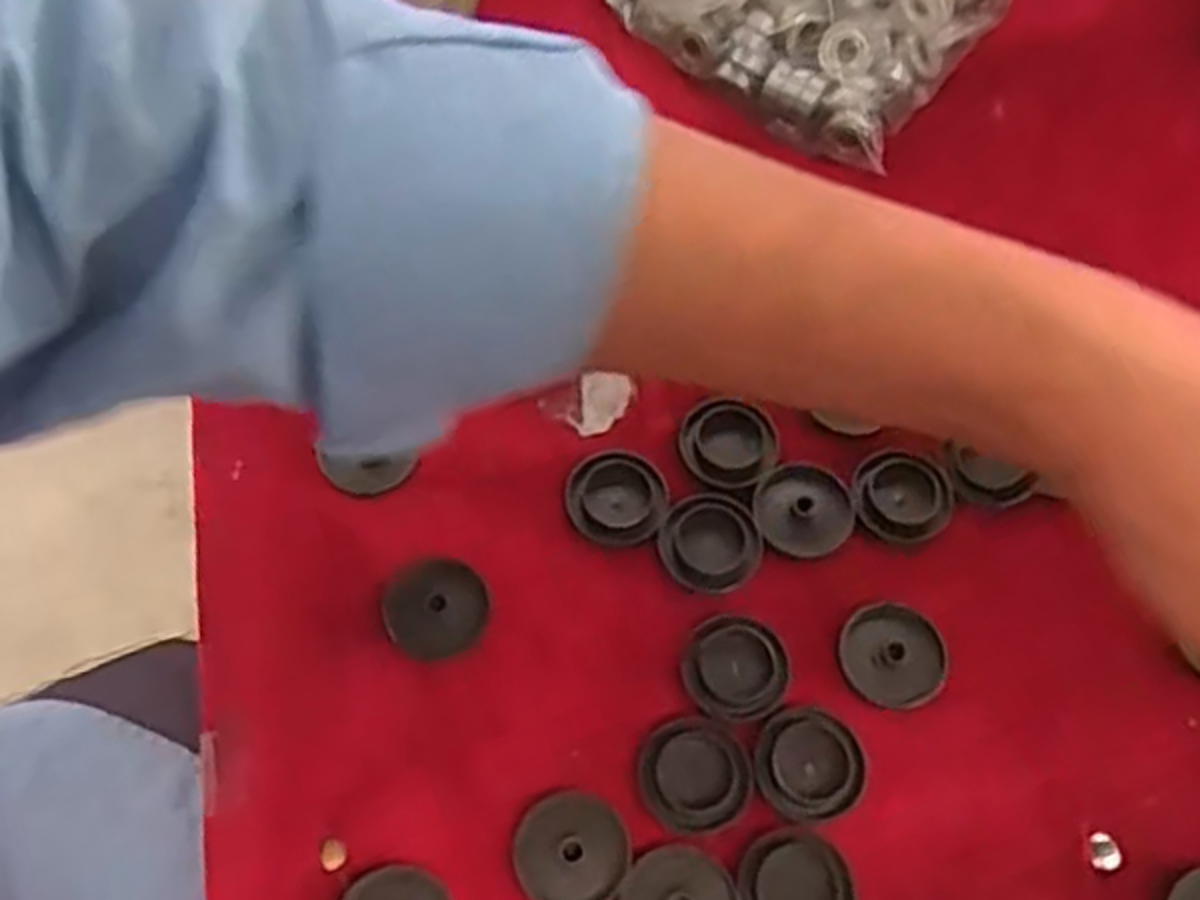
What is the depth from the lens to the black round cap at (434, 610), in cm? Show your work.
Edges: (379, 610), (490, 610)
True size parallel to the image plane: about 3.5 cm
Size in the image = 490 - 379 = 111 px
Focal length: about 1130 px
Depth = focal length * true size / size in the image = 1130 * 3.5 / 111 = 35.6 cm
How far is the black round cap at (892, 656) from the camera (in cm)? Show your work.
Edges: (837, 656), (948, 656)
True size parallel to the image plane: about 3.5 cm
Size in the image = 948 - 837 = 111 px
Depth = focal length * true size / size in the image = 1130 * 3.5 / 111 = 35.6 cm
